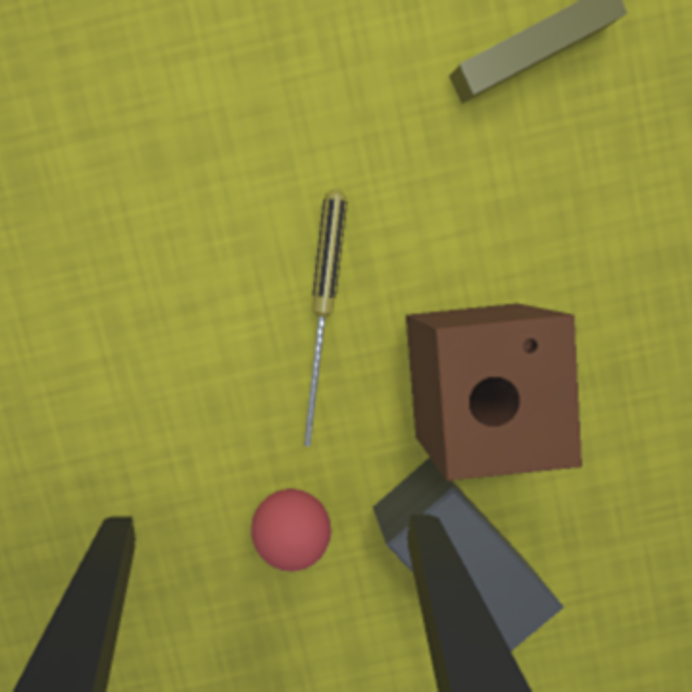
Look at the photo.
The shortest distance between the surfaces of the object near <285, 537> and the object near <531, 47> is 20.3 cm.
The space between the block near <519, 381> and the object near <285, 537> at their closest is 5.7 cm.
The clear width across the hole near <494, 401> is 2.1 cm.
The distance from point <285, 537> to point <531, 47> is 25.0 cm.
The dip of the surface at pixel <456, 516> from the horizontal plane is 0°.
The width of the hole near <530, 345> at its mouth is 0.6 cm.
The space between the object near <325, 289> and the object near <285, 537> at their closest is 2.2 cm.
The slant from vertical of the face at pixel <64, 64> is 90°.
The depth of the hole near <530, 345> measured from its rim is 0.7 cm.
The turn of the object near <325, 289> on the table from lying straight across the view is 83°.
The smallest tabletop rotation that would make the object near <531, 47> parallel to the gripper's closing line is 27°.
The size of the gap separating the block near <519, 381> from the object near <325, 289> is 3.6 cm.
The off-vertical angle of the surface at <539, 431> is 90°.
